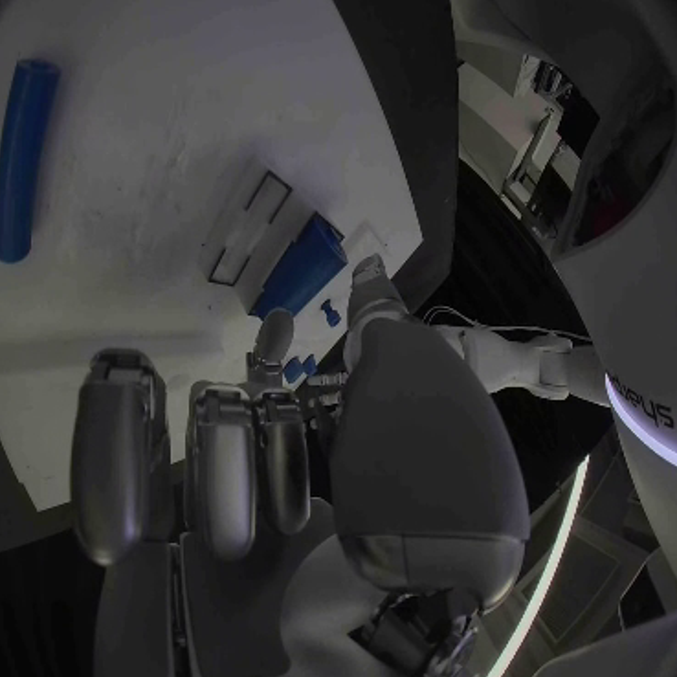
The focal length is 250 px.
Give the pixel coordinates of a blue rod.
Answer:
(24, 160)

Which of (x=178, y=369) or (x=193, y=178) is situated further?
(x=178, y=369)

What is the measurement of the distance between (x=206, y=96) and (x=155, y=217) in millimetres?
47

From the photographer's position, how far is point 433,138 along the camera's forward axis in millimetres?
190

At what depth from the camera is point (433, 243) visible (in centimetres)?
38.7

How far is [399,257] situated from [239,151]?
25.8cm

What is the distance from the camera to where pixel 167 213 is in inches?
3.50

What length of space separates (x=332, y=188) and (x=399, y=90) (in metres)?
0.070

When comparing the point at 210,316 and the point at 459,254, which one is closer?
the point at 210,316

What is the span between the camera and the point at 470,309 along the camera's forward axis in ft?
3.892

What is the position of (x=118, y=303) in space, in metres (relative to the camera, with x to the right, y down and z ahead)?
(-0.110, -0.016, 0.093)

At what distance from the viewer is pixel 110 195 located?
6.4 cm

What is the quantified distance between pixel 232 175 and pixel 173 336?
0.303 ft

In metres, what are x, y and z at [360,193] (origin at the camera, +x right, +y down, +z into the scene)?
(0.018, -0.088, 0.177)

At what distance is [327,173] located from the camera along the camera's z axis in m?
0.142

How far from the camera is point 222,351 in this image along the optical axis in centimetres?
18.2

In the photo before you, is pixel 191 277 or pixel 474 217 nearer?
pixel 191 277

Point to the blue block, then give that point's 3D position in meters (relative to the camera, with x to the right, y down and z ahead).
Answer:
(303, 270), at (-0.020, -0.032, 0.141)

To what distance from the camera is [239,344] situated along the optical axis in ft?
0.659
